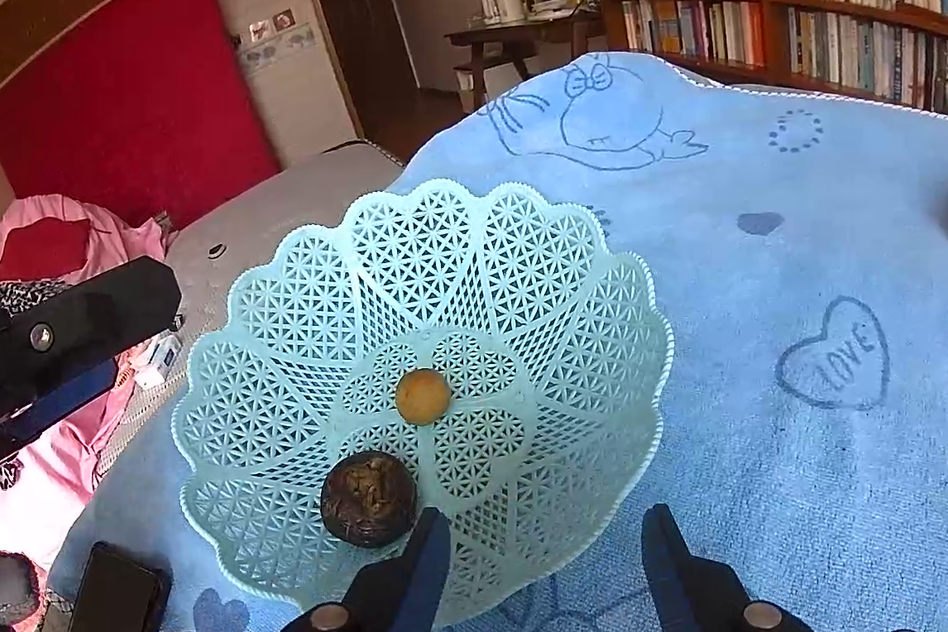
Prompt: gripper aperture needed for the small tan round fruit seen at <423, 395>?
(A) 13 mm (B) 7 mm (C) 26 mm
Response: (C) 26 mm

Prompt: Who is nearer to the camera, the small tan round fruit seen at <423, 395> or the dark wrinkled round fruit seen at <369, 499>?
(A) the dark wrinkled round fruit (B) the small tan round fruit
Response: (A) the dark wrinkled round fruit

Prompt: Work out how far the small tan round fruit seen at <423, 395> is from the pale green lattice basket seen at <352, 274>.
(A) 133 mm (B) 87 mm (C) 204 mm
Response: (B) 87 mm

